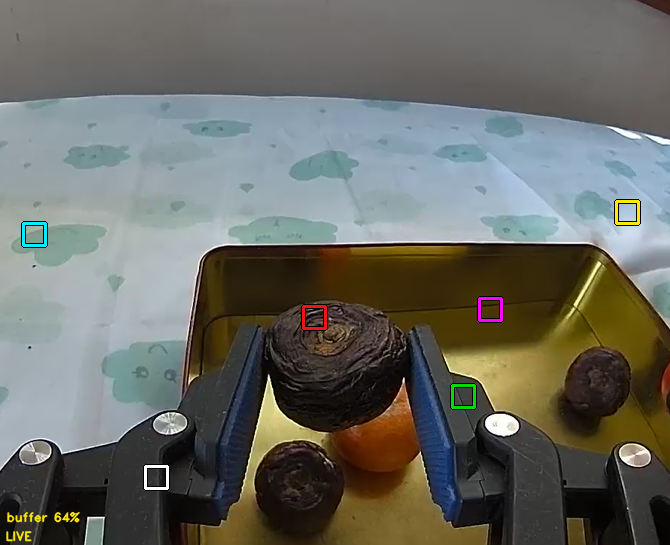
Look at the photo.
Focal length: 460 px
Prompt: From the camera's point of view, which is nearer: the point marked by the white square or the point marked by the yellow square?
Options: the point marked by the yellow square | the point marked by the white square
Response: the point marked by the white square

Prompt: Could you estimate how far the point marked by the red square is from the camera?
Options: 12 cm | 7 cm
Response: 12 cm

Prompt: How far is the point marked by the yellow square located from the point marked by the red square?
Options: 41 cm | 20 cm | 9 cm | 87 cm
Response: 41 cm

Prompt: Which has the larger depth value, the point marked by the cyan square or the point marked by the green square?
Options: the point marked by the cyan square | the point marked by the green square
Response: the point marked by the cyan square

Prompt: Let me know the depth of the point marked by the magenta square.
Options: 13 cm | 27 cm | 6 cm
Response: 27 cm

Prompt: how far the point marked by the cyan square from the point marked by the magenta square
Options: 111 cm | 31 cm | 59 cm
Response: 31 cm

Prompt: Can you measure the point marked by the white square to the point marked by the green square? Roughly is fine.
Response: 6 cm

